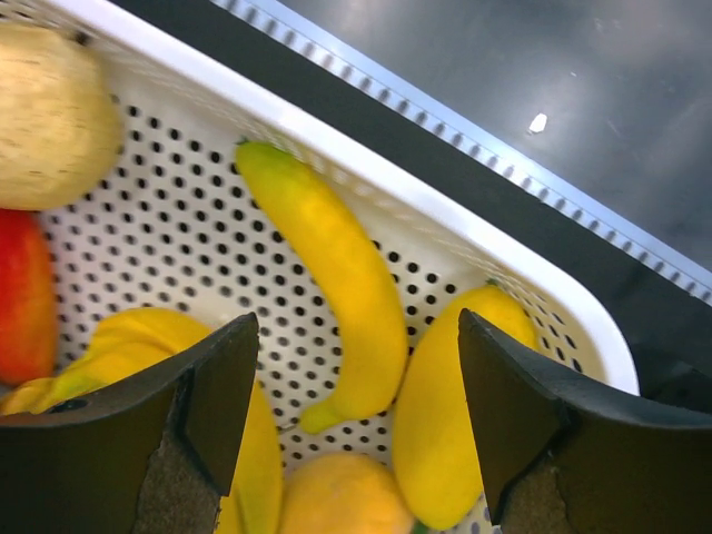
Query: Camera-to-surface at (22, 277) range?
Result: 8.4 inches.
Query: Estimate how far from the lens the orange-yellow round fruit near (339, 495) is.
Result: 8.4 inches.
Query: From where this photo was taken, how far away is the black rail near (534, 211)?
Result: 9.0 inches.
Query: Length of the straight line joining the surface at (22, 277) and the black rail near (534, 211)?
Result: 10.3 inches.
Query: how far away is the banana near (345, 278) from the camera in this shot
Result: 8.0 inches.
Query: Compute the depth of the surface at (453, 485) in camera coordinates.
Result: 8.1 inches.
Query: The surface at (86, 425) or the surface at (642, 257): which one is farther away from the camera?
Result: The surface at (642, 257).
